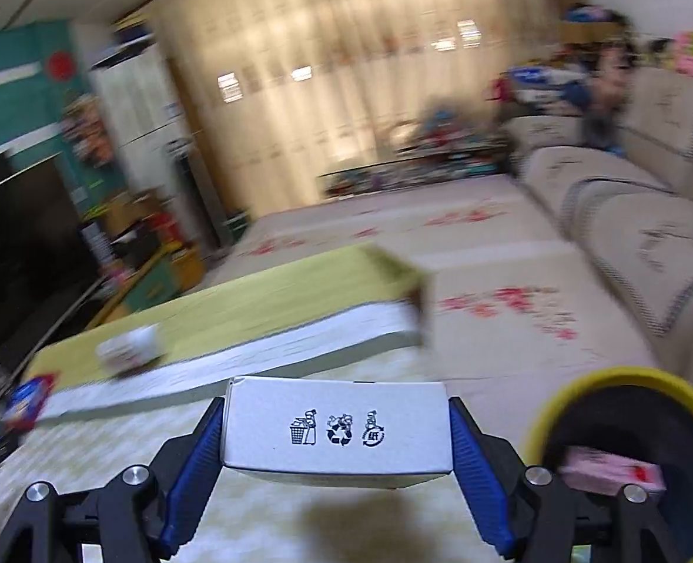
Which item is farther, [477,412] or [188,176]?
[188,176]

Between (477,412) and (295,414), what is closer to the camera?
(295,414)

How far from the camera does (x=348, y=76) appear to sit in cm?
240.0

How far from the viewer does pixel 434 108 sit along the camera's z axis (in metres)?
2.446

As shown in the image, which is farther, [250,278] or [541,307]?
[541,307]

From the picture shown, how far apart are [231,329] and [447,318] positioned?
2.828 ft

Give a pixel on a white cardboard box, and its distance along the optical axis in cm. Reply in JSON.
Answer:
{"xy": [337, 431], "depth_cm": 9.0}

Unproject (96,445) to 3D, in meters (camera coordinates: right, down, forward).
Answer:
(-0.275, 0.173, 0.296)

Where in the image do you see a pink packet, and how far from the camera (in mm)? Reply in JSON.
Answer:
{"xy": [613, 469], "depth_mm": 262}

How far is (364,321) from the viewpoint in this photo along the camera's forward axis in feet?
1.196

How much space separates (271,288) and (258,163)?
8.362 ft

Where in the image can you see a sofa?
(692, 258)

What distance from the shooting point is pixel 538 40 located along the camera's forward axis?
1955mm

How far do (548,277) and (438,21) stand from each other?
2.043m

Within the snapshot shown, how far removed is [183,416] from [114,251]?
2.004 meters

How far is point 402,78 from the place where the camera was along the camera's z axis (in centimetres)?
235.7

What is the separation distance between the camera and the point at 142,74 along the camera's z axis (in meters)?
1.966

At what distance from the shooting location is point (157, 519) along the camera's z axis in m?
0.057

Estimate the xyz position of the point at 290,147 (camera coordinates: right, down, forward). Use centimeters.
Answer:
(-43.2, -105.2, 267.8)

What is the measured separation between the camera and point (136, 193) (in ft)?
7.110

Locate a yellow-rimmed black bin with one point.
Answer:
[692,399]
